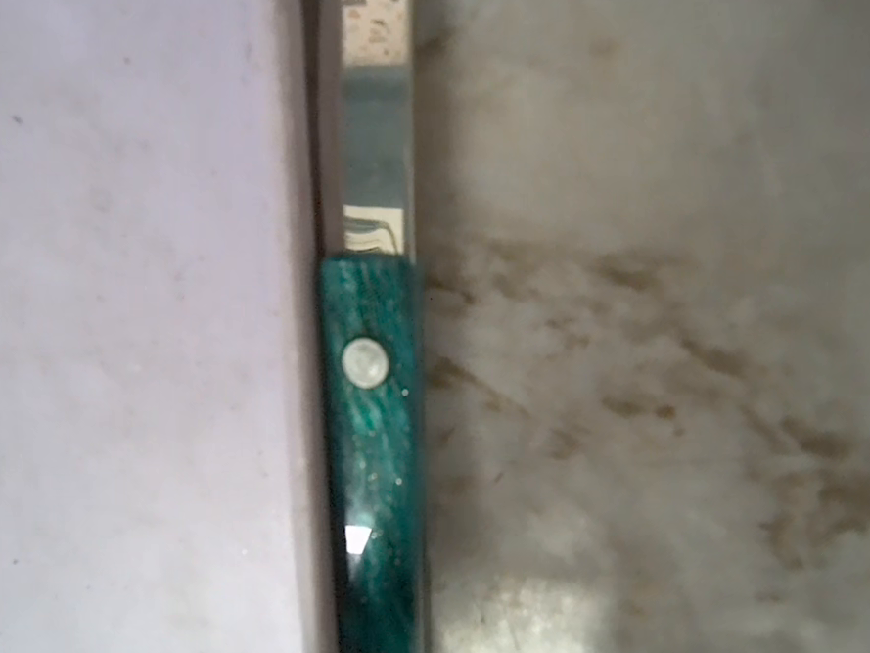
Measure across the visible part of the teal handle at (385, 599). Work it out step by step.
Physical size ≈ 1.3 cm
Edges: (337, 601), (425, 599)
Size in the image = √((425 - 337)² + (601 - 599)²) = 88 px
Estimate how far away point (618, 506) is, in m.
0.09
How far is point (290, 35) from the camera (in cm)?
8.1
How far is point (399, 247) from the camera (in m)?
0.09
